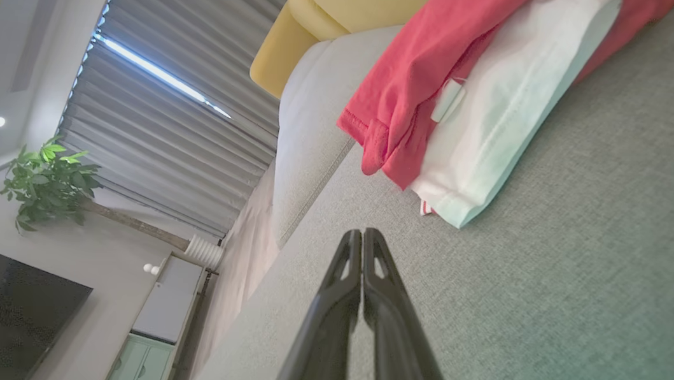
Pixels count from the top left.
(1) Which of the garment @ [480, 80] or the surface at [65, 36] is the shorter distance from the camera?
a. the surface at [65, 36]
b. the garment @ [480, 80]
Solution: b
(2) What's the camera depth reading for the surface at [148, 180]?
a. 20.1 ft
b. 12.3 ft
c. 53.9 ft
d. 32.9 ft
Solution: b
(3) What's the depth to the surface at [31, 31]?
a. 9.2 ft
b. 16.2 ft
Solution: a
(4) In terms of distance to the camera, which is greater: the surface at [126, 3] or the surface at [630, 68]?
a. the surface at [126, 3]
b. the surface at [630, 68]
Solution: a
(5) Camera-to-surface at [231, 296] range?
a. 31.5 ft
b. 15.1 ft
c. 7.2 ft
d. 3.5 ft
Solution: c
